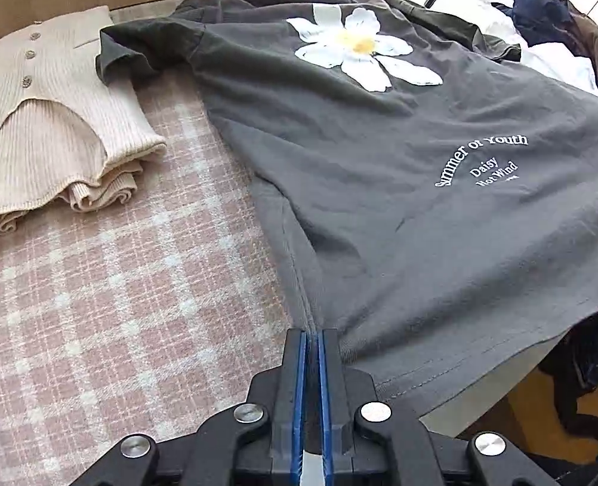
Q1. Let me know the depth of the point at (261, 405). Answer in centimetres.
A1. 7.5 centimetres

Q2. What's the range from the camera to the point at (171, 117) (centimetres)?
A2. 31.8 centimetres

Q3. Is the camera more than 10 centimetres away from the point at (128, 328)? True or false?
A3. true

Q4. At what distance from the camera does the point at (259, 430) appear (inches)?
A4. 2.7 inches

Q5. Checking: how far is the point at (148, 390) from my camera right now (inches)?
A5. 8.6 inches

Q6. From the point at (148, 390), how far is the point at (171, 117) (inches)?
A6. 9.4 inches

